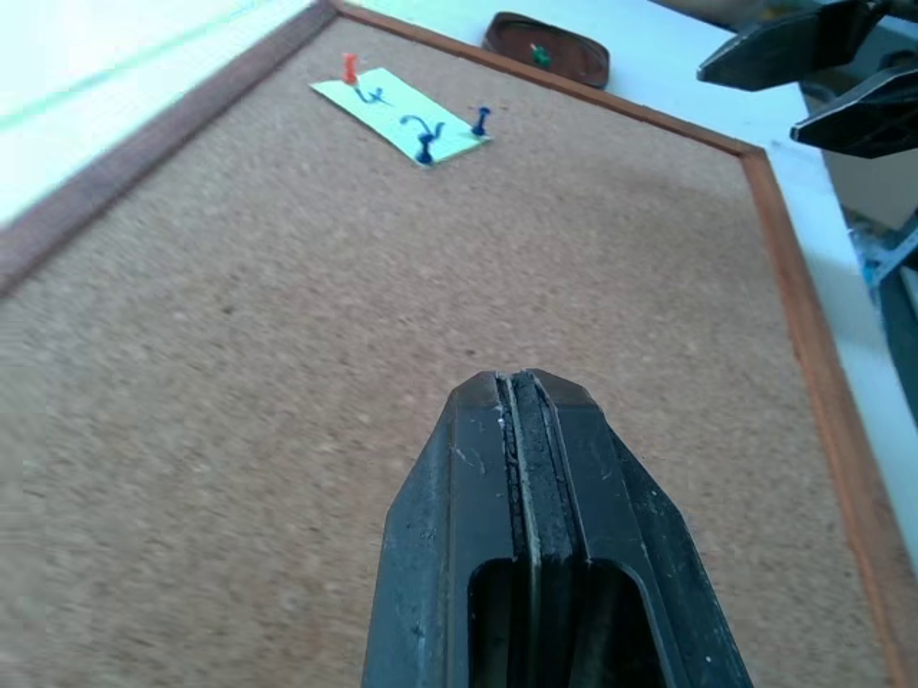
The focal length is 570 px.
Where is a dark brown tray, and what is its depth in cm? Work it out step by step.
Pixel: (578, 58)
Endpoints: (490, 27), (609, 69)
Size in pixels = √((609 - 490)² + (69 - 27)²) = 126 px
Actual size ≈ 9.0 cm
Distance from the camera = focal length × actual size / size in pixels = 570 × 9.0 / 126 = 40.7 cm
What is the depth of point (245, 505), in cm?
13.7
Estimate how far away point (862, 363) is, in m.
0.254
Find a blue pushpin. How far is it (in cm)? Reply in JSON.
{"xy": [482, 111], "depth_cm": 28.3}
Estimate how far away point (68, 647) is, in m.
0.110
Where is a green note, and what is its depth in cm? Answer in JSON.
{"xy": [393, 103], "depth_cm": 28.5}
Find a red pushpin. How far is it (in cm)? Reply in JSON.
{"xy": [349, 56], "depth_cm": 30.4}
